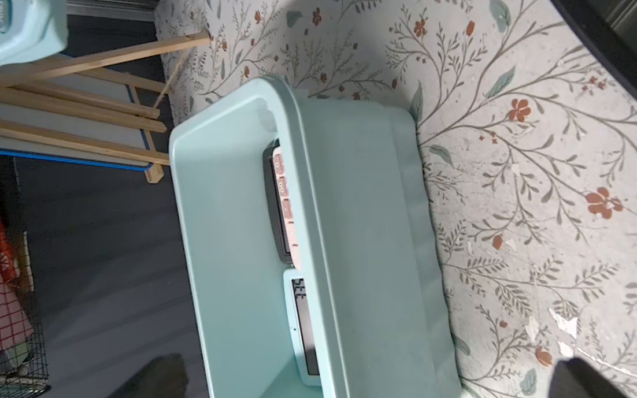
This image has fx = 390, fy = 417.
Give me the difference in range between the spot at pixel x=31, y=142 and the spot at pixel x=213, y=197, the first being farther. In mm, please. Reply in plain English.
The depth of the spot at pixel x=31, y=142 exceeds that of the spot at pixel x=213, y=197 by 137 mm.
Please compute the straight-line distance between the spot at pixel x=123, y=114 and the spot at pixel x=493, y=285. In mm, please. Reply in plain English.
Straight-line distance, the spot at pixel x=123, y=114 to the spot at pixel x=493, y=285: 623 mm.
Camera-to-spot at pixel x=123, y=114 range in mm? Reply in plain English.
As far as I can tell, the spot at pixel x=123, y=114 is 679 mm from the camera.
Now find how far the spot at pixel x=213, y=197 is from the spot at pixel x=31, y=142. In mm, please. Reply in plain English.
The distance of the spot at pixel x=31, y=142 from the spot at pixel x=213, y=197 is about 297 mm.
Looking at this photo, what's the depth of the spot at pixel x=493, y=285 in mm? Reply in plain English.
Measured from the camera, the spot at pixel x=493, y=285 is 295 mm away.
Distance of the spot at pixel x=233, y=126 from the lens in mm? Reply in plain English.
The spot at pixel x=233, y=126 has a depth from the camera of 336 mm.
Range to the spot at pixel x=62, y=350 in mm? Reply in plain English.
Seen from the camera, the spot at pixel x=62, y=350 lies at a depth of 725 mm.
